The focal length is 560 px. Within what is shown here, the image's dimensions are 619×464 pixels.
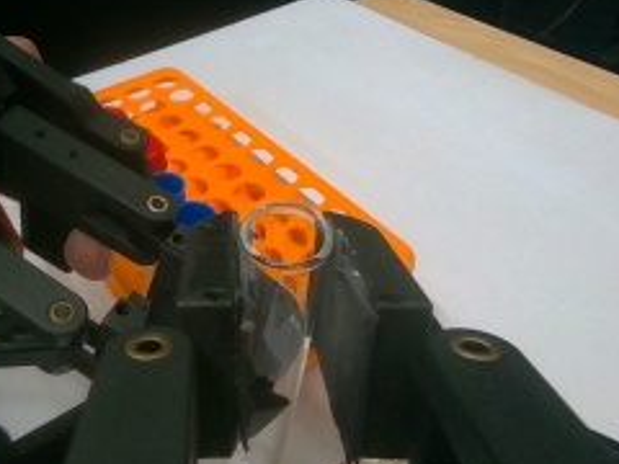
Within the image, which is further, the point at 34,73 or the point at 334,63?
the point at 334,63

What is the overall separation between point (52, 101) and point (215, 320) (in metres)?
0.104

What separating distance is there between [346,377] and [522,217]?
306 mm

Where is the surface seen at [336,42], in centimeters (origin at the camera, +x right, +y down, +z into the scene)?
(2.4, -17.7, 53.2)

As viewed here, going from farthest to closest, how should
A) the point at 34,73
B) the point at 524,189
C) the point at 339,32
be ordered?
the point at 339,32 → the point at 524,189 → the point at 34,73

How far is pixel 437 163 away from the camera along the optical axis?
0.401 metres

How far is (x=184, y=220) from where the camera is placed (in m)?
0.184

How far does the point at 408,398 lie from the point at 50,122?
123mm

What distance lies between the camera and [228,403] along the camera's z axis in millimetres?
81

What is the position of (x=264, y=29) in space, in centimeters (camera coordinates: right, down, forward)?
(-4.5, -20.0, 55.1)

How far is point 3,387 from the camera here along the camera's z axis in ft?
0.854

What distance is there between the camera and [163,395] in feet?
0.193

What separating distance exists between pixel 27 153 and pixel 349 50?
426 mm

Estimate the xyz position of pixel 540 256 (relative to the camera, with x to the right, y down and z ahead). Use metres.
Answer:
(0.129, 0.014, 0.341)

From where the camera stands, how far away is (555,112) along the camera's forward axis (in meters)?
0.448

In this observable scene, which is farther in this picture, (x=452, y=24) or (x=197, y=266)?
(x=452, y=24)

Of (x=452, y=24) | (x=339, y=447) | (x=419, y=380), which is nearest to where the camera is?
(x=419, y=380)

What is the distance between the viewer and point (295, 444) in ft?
0.823

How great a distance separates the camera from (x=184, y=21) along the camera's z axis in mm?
1106

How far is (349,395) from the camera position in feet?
0.275

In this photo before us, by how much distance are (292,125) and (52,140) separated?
0.303 meters

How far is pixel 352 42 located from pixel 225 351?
0.497m

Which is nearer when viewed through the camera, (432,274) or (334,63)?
(432,274)
